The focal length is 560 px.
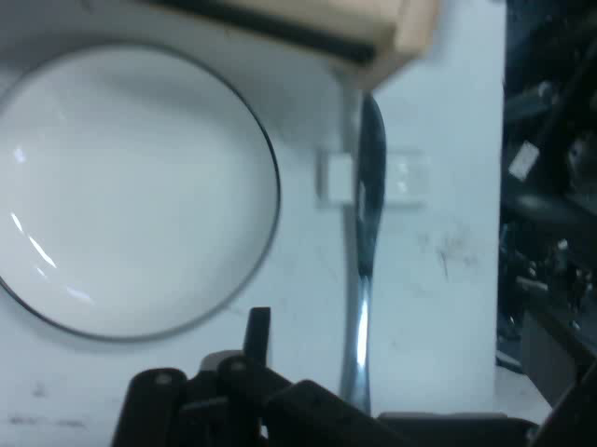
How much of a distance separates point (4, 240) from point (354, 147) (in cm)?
22.3

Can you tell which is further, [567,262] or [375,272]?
[567,262]

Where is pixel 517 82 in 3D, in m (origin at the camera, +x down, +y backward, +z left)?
(-0.174, -0.702, -0.269)

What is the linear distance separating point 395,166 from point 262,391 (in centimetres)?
26.9

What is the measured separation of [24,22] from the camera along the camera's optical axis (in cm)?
34.4

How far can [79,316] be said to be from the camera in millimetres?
346

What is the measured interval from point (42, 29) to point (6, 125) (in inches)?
2.48

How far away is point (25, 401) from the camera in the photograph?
1.161 ft

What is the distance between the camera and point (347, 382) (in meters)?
0.38

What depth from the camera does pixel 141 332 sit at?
1.143 feet

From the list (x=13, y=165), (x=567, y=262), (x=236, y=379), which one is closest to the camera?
(x=236, y=379)

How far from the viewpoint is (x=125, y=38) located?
13.83 inches

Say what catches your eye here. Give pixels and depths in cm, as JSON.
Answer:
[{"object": "bowl", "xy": [122, 186], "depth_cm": 35.3}, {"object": "knife", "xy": [366, 262], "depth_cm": 37.5}]

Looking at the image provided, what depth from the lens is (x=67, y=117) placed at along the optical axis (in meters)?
0.34

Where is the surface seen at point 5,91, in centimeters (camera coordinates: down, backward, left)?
(-7.8, -33.9, 17.5)

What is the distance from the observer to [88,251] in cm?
35.1

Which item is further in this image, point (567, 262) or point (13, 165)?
point (567, 262)

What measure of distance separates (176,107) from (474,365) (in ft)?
0.87
